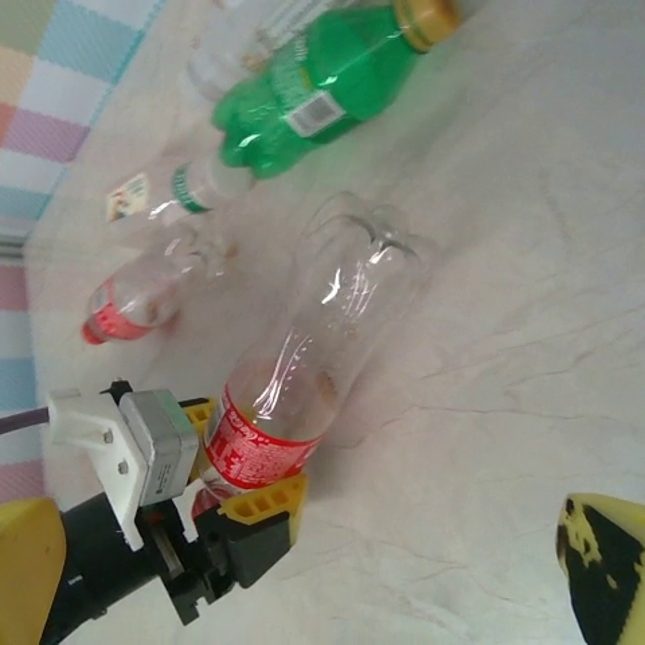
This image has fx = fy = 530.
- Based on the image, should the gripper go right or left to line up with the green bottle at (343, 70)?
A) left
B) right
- B
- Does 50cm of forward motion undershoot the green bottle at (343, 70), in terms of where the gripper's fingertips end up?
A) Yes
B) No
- B
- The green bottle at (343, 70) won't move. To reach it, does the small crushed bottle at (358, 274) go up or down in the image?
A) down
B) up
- B
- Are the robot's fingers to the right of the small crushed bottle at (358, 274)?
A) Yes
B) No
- B
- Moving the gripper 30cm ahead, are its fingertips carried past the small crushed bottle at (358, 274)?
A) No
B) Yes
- B
